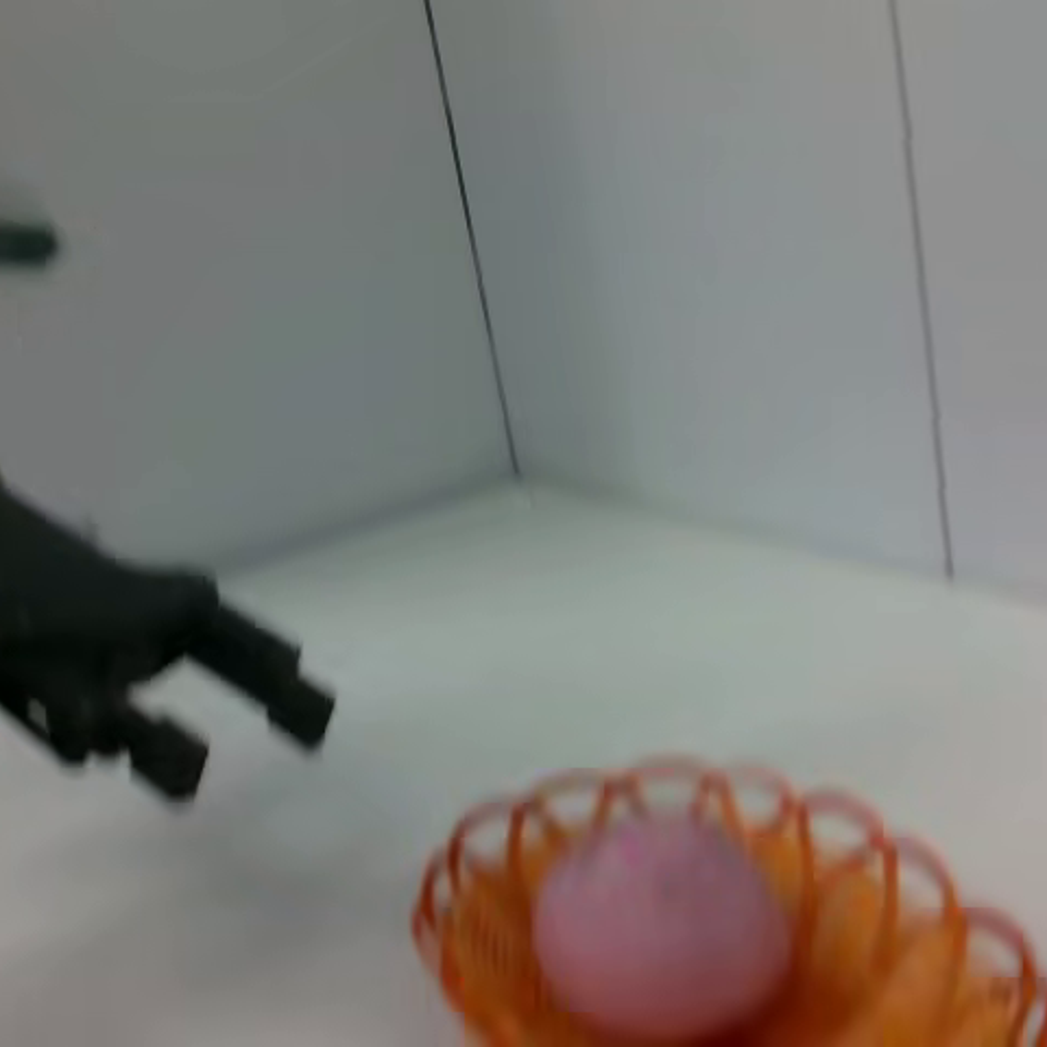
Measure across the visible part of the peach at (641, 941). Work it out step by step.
True span ≈ 6.2 cm
Endpoints: (557, 998), (755, 866)
Span in pixels = √((755 - 557)² + (998 - 866)²) = 238 px
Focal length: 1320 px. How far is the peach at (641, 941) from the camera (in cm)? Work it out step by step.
Distance = focal length × true span / span in pixels = 1320 × 6.2 / 238 = 34.4 cm
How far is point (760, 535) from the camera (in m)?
0.745
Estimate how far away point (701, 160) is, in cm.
70.4
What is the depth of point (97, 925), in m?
0.479
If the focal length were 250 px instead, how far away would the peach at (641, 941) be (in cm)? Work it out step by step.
Distance = focal length × true span / span in pixels = 250 × 6.2 / 238 = 6.5 cm
